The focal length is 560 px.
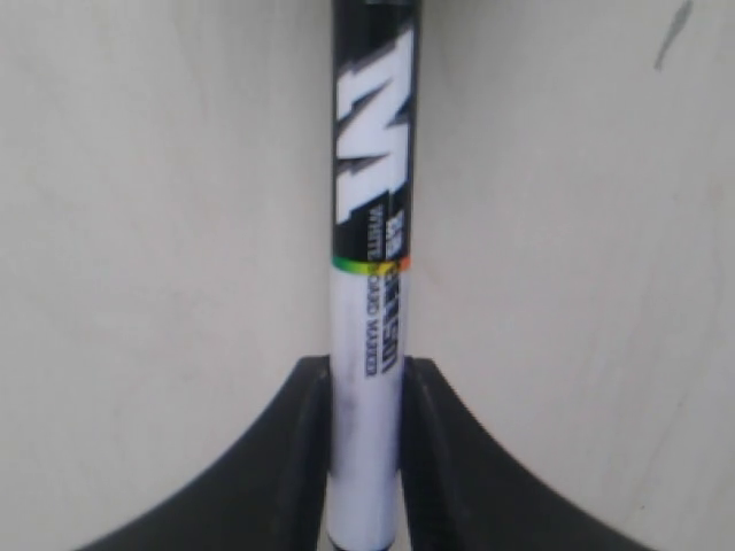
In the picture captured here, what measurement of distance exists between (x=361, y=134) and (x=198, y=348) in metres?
0.090

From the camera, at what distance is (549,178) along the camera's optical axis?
0.422 ft

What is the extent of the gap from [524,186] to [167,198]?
0.083 m

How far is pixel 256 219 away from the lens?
13.5cm

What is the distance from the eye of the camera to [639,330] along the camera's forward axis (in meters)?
0.143

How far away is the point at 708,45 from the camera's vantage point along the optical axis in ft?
0.383

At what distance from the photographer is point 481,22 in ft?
0.382

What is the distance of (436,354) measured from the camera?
0.148 metres

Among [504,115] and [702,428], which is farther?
[702,428]

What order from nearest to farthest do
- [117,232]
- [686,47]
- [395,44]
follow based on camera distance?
1. [395,44]
2. [686,47]
3. [117,232]

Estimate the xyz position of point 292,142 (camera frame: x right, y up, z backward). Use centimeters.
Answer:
(-1.6, 2.4, -12.8)

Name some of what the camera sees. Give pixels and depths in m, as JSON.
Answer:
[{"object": "marker", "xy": [370, 264], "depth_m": 0.089}]

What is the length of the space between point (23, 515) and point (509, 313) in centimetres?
16.0

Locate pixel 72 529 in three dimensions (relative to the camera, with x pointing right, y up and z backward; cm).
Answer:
(-9.1, -8.7, -17.8)

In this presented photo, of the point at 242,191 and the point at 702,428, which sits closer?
the point at 242,191

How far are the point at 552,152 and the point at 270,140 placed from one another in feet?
0.207

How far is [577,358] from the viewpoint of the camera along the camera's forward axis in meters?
0.147

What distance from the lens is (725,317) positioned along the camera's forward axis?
0.141 m
